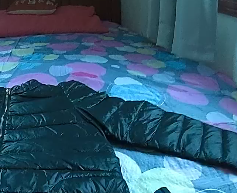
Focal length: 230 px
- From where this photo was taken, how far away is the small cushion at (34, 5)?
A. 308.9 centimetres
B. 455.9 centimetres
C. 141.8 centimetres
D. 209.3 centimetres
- C
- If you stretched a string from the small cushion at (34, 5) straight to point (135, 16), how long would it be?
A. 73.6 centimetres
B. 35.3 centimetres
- A
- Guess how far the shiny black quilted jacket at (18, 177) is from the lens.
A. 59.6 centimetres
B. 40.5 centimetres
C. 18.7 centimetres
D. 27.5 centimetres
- D
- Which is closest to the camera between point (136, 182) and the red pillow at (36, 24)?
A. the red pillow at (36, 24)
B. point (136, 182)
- B
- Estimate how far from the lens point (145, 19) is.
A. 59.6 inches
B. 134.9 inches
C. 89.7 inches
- A
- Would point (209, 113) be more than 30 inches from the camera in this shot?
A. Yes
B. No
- B
